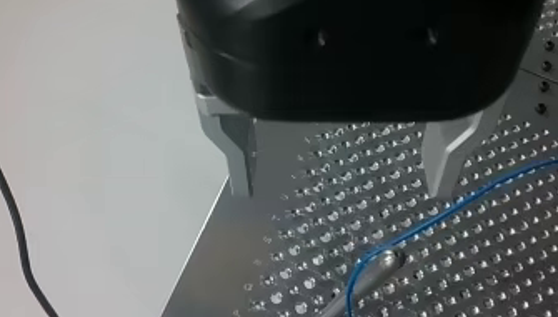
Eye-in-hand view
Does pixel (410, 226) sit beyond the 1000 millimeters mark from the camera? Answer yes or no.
No
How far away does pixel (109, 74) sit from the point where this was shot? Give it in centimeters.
45.2 centimeters from the camera.
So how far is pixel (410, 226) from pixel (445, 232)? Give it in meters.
Roughly 0.031 meters in a straight line.
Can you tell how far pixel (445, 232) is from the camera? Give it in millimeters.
It's roughly 423 millimeters from the lens.
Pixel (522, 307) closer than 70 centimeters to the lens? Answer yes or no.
Yes
